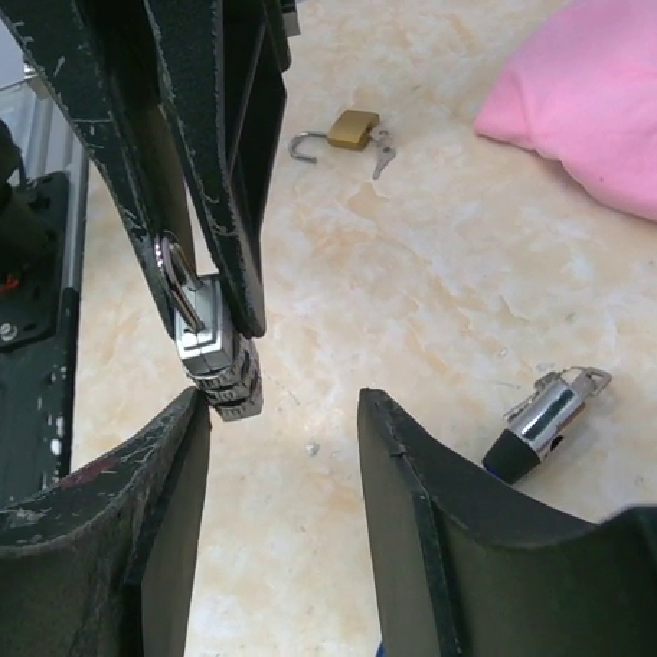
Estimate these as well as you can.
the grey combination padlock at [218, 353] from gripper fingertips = 2.6 centimeters
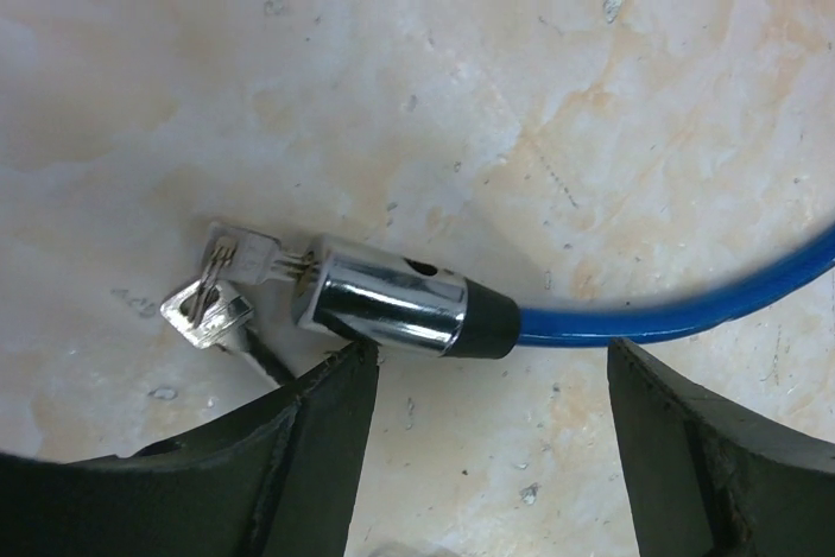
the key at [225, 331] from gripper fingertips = 7.2 centimeters
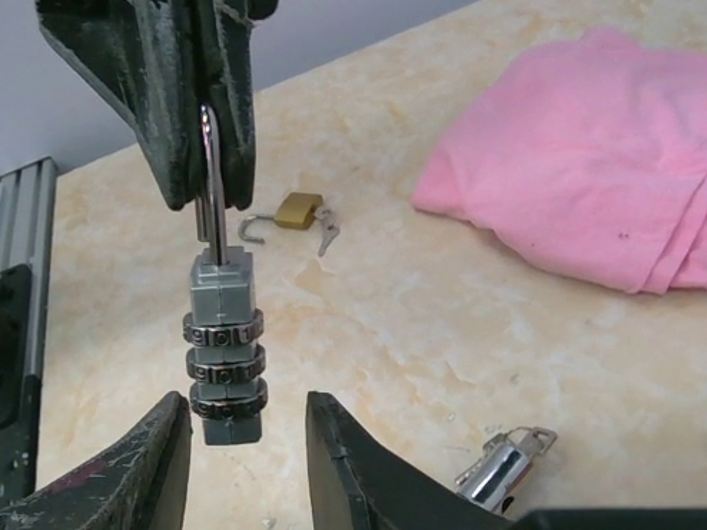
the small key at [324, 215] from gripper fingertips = 40.9 centimeters
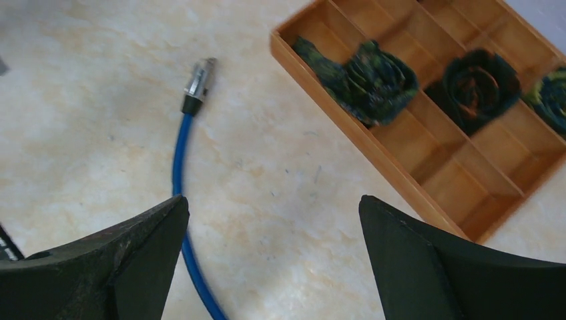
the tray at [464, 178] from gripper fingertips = 32.3 centimeters
